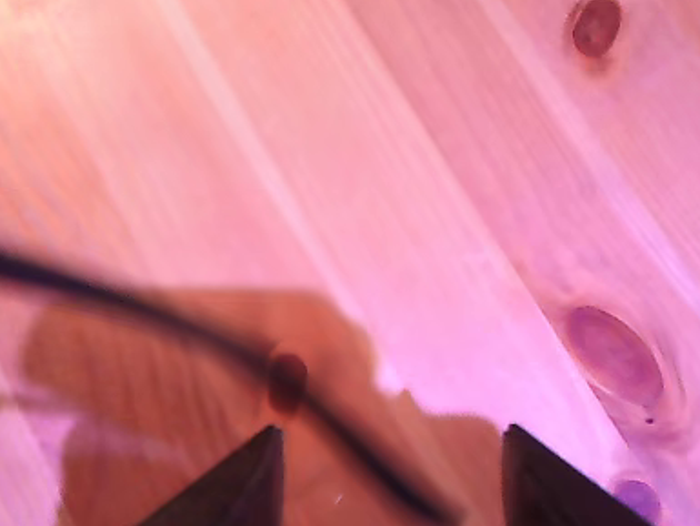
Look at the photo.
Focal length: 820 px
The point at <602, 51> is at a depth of 267 mm.
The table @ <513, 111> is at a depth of 259 mm.
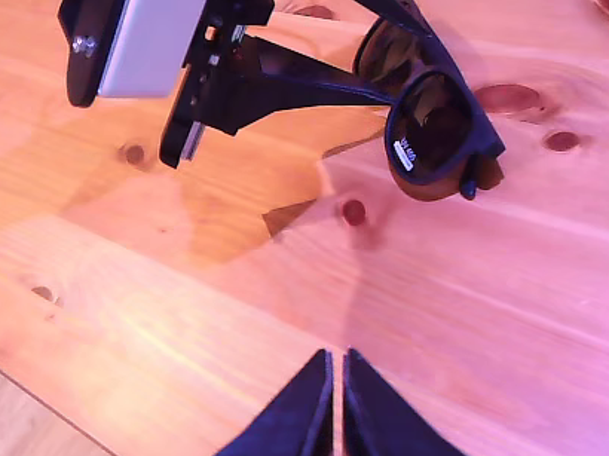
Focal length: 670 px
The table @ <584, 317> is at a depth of 260 mm.
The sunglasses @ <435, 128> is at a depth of 306 mm.
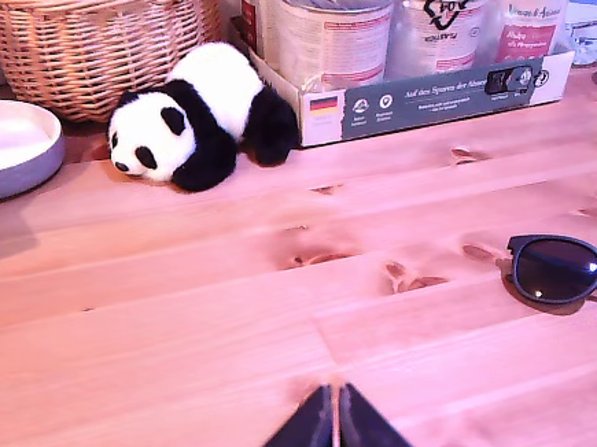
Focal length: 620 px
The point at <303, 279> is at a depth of 428 mm.
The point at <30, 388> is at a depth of 345 mm.
